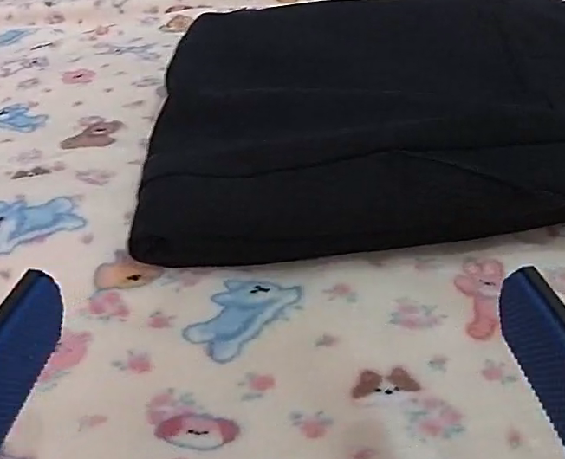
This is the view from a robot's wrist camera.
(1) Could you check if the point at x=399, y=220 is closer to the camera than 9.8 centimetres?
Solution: no
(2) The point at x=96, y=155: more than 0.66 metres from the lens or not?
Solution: no
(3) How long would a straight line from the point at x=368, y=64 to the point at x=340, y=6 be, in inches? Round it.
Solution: 3 inches
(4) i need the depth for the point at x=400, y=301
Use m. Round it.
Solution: 0.21 metres
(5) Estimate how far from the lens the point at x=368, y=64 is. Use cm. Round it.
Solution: 29 centimetres
